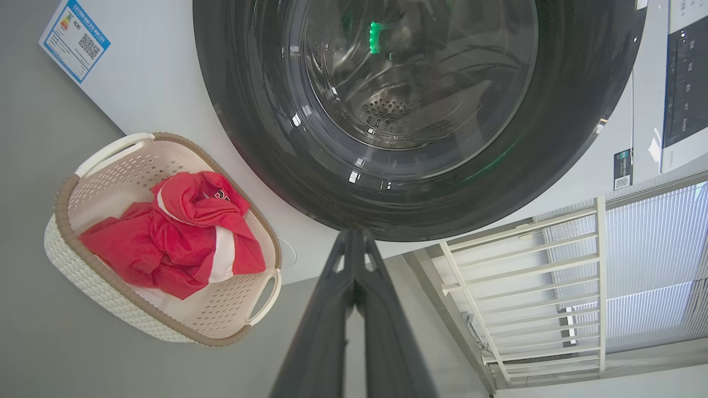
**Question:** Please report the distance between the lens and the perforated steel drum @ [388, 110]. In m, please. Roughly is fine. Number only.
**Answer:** 0.40

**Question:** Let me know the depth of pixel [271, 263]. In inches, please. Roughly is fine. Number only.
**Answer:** 19

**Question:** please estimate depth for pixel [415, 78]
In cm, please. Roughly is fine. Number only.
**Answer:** 36

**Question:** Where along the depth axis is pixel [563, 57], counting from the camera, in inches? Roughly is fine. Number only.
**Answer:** 11

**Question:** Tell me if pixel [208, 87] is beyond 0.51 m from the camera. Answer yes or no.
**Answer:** No

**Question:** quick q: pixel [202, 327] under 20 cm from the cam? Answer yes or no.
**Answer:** No

